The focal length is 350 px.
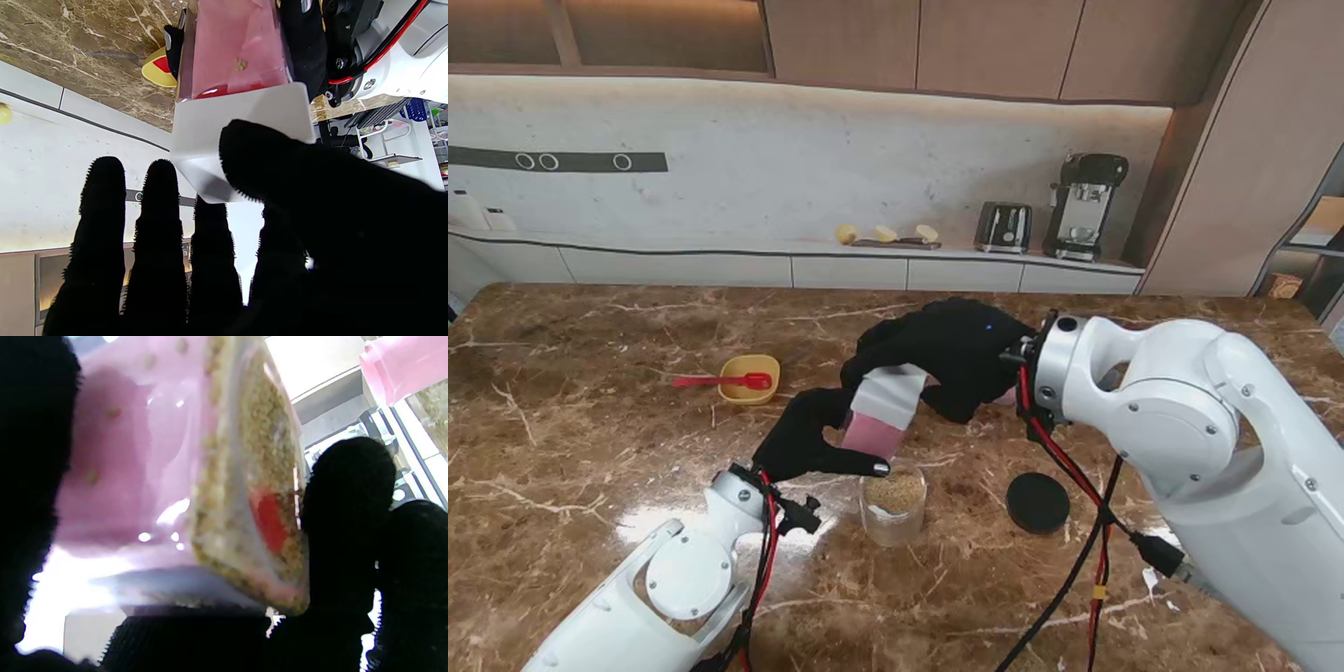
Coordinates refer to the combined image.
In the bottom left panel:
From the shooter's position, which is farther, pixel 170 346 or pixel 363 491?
pixel 363 491

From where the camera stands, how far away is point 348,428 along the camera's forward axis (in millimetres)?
778

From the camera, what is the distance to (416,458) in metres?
0.690

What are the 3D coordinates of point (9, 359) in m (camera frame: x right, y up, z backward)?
(-0.036, 0.024, -0.058)

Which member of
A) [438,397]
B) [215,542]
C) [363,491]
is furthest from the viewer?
[438,397]

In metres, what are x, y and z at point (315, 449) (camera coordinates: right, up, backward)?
(0.194, 0.116, -0.781)

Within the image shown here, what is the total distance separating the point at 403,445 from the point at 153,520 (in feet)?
2.452

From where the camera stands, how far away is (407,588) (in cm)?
9.7

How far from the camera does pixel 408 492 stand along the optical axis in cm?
67.0

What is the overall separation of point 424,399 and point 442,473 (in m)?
0.173

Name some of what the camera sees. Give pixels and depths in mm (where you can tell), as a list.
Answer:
- grain box [247,477]
- pink cup [418,350]: 330 mm

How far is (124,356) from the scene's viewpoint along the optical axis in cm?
7.8

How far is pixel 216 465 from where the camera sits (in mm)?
66

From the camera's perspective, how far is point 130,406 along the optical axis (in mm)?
75

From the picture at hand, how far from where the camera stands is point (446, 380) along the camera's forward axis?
0.417 meters

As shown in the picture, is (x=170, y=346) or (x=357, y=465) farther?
(x=357, y=465)

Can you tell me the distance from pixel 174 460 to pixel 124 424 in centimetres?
1.5

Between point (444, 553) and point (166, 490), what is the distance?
0.074 m
